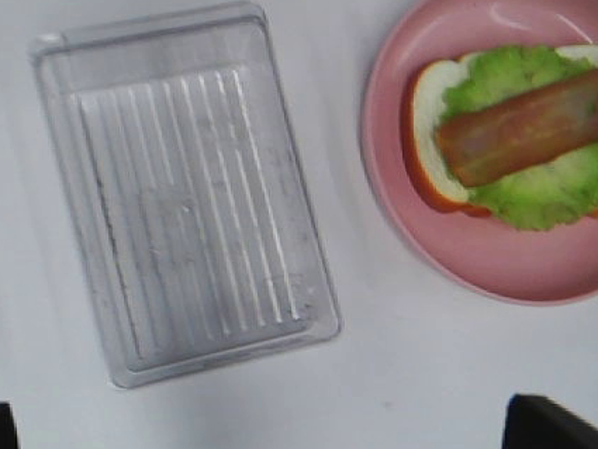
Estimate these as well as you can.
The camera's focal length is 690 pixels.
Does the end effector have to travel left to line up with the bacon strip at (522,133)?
no
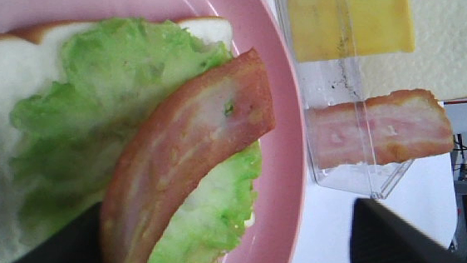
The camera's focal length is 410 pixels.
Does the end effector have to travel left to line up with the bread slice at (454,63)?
no
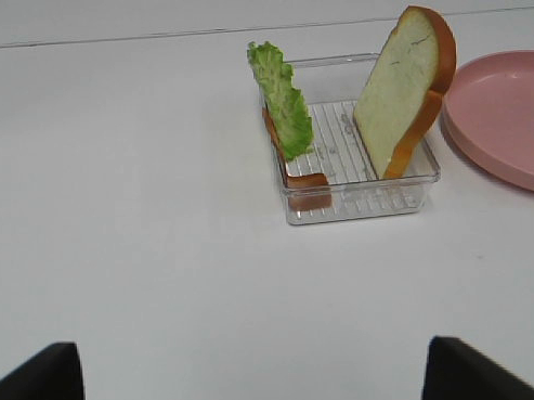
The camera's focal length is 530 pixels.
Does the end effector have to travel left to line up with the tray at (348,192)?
no
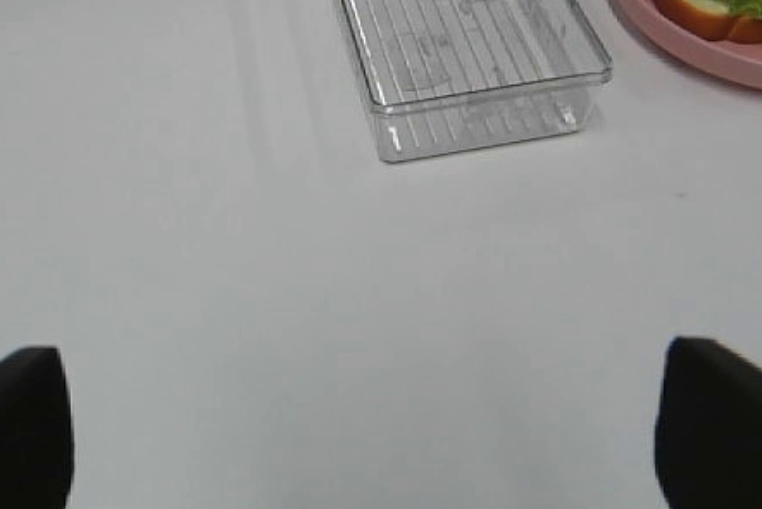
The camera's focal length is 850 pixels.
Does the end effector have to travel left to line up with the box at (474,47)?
no
